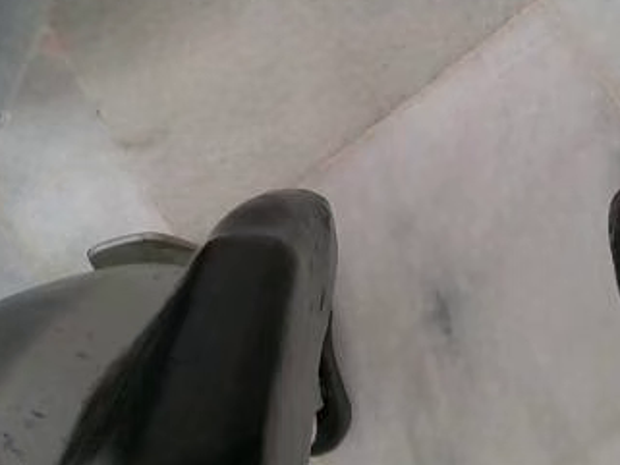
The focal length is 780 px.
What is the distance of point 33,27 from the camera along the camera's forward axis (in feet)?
2.071

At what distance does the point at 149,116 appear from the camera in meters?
0.633

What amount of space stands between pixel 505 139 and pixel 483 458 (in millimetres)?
262

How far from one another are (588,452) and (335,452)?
208mm

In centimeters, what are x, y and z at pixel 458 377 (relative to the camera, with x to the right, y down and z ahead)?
(12.1, 11.7, 62.9)

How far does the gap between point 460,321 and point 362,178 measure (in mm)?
141

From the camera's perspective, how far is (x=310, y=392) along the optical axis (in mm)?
80

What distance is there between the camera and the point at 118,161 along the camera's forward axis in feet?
2.095

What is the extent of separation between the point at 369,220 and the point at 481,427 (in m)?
0.193

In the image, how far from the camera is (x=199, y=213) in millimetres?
639

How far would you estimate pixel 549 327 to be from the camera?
62.1cm

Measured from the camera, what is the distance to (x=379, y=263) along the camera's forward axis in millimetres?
628

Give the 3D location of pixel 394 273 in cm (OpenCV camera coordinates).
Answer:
(6.9, 3.2, 62.8)

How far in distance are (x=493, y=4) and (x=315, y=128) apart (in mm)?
174

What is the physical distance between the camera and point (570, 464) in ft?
2.063

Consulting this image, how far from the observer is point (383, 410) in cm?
63.7

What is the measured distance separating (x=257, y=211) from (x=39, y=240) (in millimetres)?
601

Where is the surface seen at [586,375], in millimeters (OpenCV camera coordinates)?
(225, 117, 621)
